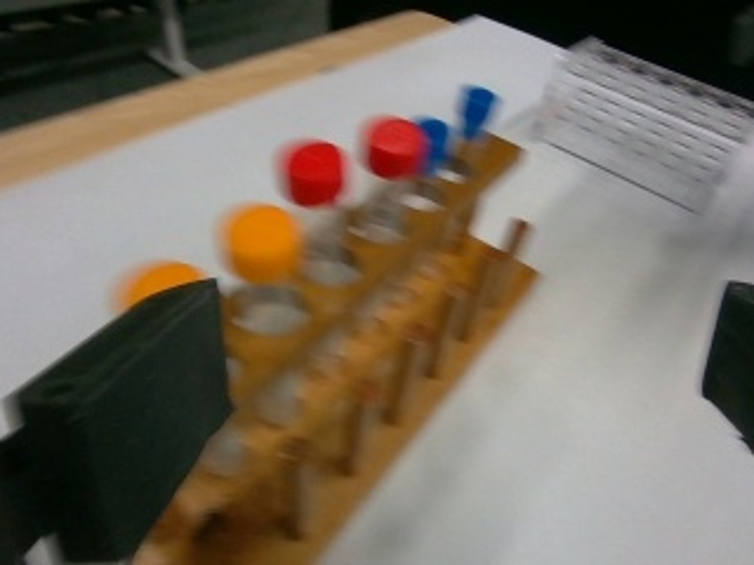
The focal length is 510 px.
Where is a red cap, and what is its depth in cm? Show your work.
Location: (397, 142)
Endpoints: (397, 118), (397, 177)
Span in the image = 177 - 118 = 59 px
Real span ~ 2.0 cm
Depth = focal length * real span / span in the image = 510 * 2.0 / 59 = 17.3 cm
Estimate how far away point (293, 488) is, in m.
0.158
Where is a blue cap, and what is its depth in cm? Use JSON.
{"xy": [477, 104], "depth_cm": 22.0}
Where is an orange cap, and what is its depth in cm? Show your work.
Location: (262, 241)
Endpoints: (262, 205), (262, 283)
Span in the image = 283 - 205 = 78 px
Real span ~ 2.1 cm
Depth = focal length * real span / span in the image = 510 * 2.1 / 78 = 13.7 cm
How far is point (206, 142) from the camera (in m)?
0.383
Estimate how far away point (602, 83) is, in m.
0.398
